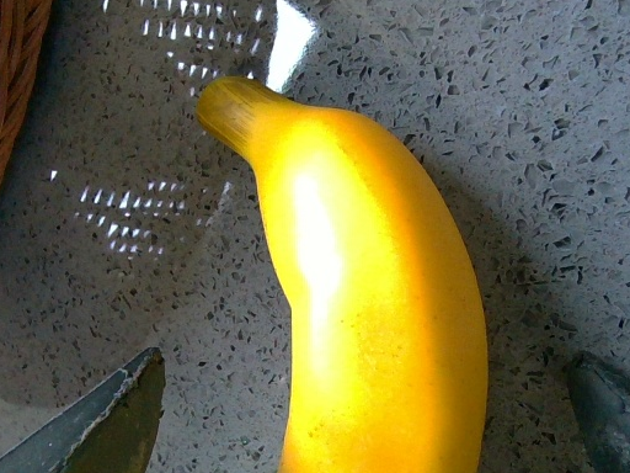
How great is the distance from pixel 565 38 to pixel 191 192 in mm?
101

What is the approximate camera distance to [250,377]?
0.14 m

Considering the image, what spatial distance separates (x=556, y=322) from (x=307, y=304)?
2.15 inches

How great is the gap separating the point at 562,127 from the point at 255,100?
2.67 inches

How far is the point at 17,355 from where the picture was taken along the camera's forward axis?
7.03 inches

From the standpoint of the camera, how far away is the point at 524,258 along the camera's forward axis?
0.10 metres

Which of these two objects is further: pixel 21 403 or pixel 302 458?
pixel 21 403

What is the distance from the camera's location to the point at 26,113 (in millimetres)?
173

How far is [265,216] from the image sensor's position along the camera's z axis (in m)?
0.10

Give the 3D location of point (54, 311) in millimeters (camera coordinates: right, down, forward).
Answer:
(-90, 26, 169)

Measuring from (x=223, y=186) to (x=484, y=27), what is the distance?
7.7cm

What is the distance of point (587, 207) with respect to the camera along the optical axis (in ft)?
0.33

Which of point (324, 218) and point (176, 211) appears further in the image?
point (176, 211)

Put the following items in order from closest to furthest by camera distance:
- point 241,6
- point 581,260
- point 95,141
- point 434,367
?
1. point 434,367
2. point 581,260
3. point 241,6
4. point 95,141

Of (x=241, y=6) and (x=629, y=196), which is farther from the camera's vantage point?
(x=241, y=6)

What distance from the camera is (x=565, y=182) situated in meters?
0.10

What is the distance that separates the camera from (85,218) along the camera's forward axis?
16.2cm

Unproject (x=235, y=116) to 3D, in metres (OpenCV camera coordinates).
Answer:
(-0.019, -0.028, 0.117)

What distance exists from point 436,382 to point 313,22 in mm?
94

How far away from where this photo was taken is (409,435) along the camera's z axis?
0.252 feet

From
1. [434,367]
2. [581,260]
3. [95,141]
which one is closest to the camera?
[434,367]

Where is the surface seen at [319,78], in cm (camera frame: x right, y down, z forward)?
(0.1, -4.0, 12.6)

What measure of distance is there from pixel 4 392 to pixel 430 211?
0.584 ft
